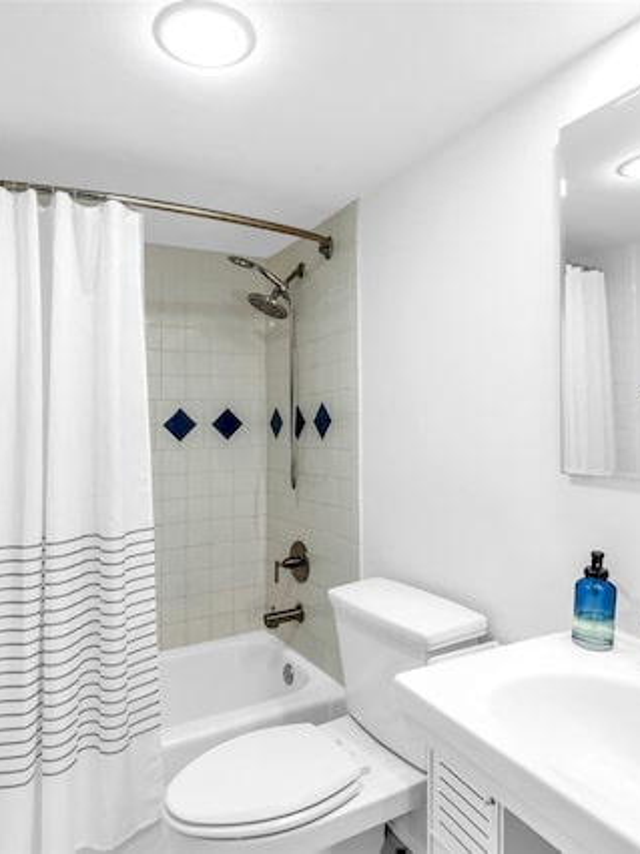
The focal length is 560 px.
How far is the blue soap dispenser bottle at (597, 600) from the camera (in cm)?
117.1
